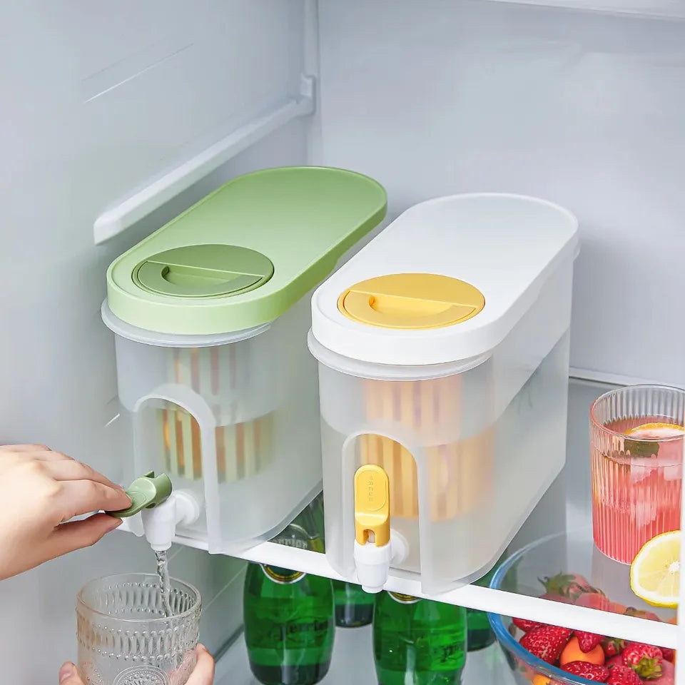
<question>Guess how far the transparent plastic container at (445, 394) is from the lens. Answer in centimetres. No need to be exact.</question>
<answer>about 117 cm</answer>
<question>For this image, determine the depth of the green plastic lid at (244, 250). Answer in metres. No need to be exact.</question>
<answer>about 1.30 m</answer>
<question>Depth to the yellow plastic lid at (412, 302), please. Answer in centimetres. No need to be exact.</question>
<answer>about 120 cm</answer>
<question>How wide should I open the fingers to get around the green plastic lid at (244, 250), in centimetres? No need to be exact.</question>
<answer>about 10 cm</answer>
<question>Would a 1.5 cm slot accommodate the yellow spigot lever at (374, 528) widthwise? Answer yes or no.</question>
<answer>no</answer>
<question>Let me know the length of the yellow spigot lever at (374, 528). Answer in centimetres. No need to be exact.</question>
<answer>about 9 cm</answer>
